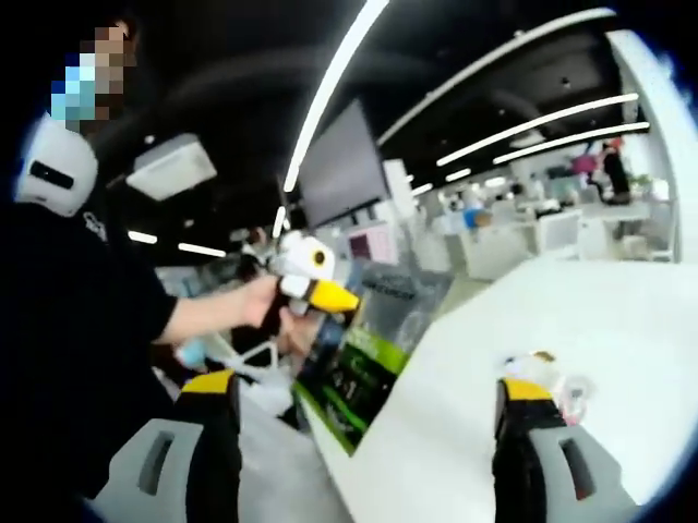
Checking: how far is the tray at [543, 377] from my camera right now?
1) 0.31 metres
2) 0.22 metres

1

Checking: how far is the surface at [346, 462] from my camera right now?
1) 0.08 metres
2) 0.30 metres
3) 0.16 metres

2

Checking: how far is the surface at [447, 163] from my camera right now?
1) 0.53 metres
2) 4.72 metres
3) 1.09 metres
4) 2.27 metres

2

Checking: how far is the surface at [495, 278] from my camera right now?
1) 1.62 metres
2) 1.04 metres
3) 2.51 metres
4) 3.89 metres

3

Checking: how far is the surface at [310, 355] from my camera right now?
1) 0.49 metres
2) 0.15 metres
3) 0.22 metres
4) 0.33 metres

3

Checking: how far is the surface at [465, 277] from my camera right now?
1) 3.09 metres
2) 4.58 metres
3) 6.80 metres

1

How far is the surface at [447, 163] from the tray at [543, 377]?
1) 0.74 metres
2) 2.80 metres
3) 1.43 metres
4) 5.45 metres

4

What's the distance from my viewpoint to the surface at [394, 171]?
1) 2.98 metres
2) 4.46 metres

2

